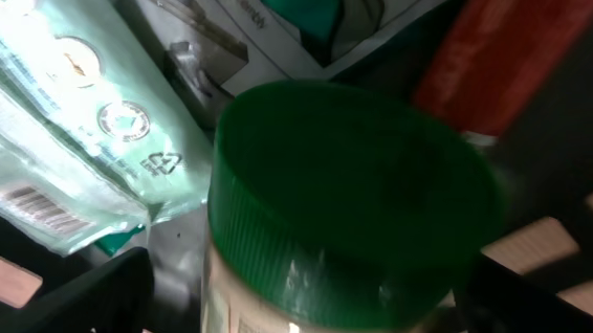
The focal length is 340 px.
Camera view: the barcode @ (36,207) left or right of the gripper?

Left

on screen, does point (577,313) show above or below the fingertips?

Below

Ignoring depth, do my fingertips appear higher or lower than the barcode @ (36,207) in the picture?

Lower

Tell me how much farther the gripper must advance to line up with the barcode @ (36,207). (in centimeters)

Approximately 1.8 cm

